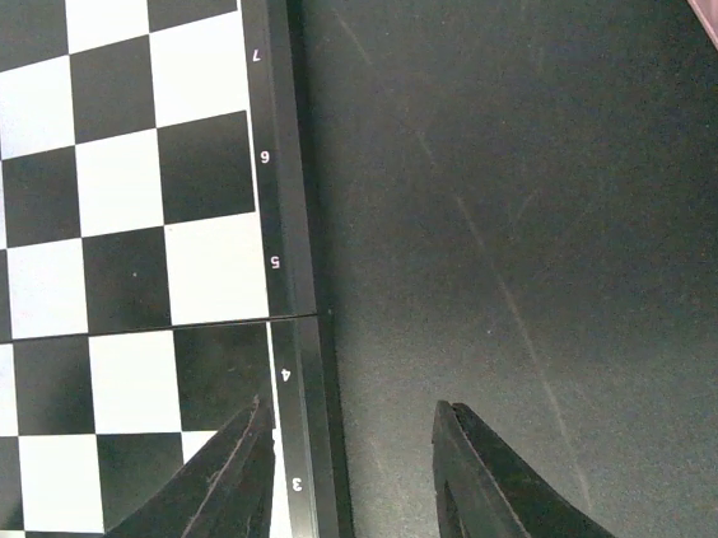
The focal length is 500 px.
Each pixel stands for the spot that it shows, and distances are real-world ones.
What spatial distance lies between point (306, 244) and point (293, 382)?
4.0 cm

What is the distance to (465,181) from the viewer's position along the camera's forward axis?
0.15m

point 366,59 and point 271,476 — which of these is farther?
point 366,59

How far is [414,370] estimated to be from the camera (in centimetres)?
15.2

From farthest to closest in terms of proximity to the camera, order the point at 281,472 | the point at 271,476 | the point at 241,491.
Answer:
the point at 281,472, the point at 271,476, the point at 241,491

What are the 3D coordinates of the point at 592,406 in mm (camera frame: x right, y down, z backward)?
(65, 38, -142)

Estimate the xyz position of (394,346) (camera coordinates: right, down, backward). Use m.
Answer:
(0.011, 0.024, -0.153)

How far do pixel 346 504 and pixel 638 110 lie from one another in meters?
0.14

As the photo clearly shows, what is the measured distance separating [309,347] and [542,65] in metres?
0.11

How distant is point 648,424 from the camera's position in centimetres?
13.9

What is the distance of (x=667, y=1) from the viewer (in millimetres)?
139

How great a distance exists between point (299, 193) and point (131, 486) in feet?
0.35

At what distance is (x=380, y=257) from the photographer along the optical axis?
0.15 m

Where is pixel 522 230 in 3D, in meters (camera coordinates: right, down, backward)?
(0.047, -0.011, -0.146)

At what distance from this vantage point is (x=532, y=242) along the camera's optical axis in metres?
0.15

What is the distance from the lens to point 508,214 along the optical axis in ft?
0.48

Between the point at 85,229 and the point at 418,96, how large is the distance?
0.12 metres

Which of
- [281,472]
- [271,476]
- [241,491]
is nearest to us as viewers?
[241,491]

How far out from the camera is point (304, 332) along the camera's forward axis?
0.14 m

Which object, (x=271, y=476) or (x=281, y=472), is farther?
(x=281, y=472)

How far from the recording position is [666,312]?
138 mm

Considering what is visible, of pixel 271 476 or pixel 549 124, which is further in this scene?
pixel 549 124

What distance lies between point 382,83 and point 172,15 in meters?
0.07
